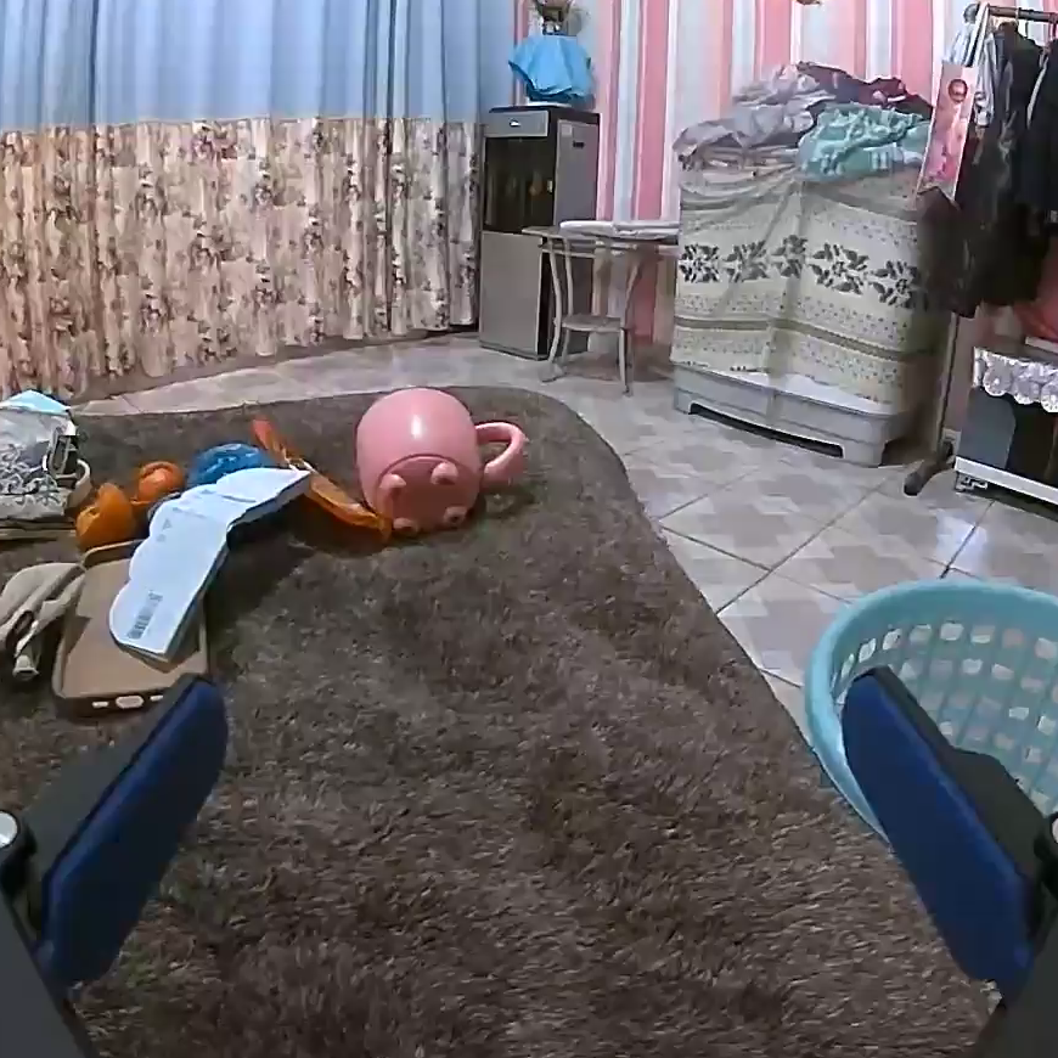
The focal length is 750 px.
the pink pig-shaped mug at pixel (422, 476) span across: 82 mm
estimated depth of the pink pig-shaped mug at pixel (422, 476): 426 mm
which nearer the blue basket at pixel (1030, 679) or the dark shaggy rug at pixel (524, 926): The dark shaggy rug
